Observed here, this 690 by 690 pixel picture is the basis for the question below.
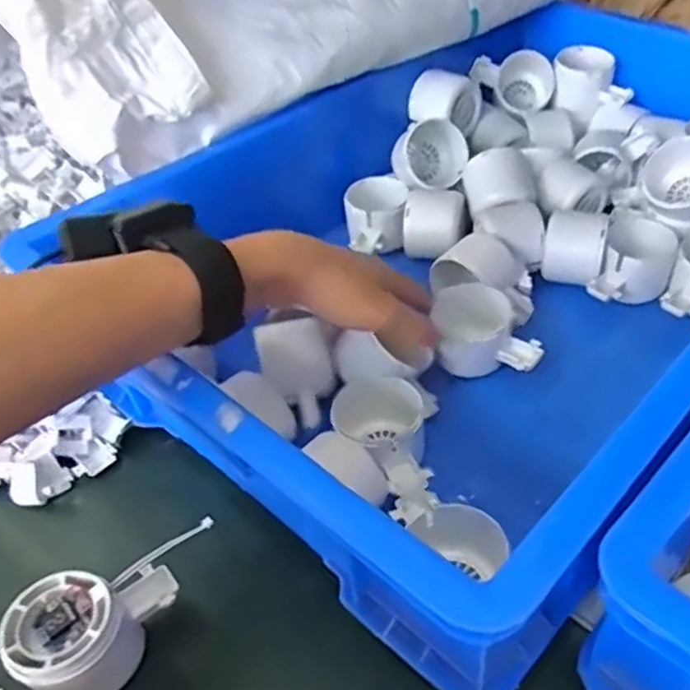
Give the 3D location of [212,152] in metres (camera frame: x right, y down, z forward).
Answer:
(-0.099, -0.146, 0.542)

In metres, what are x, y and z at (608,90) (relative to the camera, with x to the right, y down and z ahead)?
(0.261, -0.247, 0.649)

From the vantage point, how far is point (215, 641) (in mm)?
378

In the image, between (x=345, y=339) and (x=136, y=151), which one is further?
(x=136, y=151)

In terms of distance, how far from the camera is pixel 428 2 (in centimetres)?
59.7

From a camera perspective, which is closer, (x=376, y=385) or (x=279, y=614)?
(x=279, y=614)

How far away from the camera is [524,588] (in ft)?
0.79

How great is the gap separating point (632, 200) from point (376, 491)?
0.39 meters

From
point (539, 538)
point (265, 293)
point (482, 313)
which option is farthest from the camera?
point (482, 313)

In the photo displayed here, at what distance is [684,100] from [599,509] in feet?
1.83

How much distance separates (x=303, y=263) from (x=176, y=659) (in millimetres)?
237

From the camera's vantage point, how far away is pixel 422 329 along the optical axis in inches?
16.28

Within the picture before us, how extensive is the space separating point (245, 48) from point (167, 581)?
1.348ft

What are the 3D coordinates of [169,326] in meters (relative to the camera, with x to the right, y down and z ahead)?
(-0.081, -0.007, 0.324)

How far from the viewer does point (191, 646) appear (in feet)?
1.24

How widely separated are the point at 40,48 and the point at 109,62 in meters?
0.04

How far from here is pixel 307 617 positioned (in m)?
0.38

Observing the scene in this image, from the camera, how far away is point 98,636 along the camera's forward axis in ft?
1.09

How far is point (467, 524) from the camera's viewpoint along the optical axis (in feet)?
1.16

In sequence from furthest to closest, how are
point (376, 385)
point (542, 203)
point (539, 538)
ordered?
1. point (542, 203)
2. point (376, 385)
3. point (539, 538)

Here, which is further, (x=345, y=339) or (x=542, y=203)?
(x=542, y=203)

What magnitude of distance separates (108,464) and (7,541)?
0.08 m

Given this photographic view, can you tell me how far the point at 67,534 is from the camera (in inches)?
17.90
